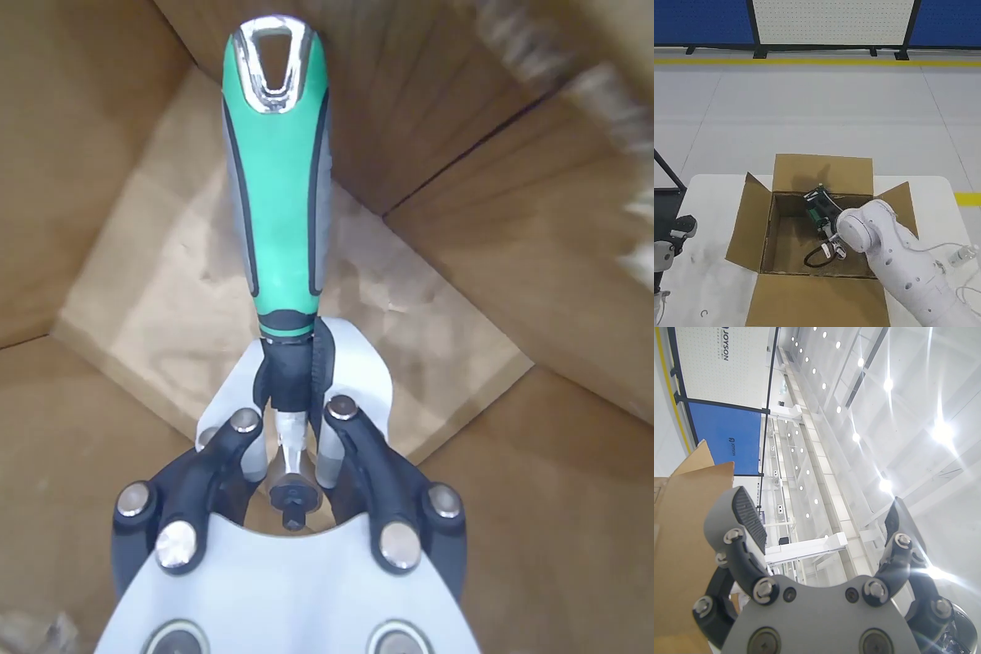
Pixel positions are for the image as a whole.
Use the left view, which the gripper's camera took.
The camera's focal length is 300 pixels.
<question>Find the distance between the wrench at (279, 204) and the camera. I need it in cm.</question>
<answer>8.7</answer>
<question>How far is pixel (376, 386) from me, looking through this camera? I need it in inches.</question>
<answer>3.7</answer>
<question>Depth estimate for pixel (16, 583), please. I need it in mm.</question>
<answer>107</answer>
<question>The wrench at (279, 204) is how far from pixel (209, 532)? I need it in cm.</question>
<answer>8.3</answer>
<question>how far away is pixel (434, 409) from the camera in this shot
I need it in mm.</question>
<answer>231</answer>
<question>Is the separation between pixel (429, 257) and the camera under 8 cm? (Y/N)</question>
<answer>N</answer>
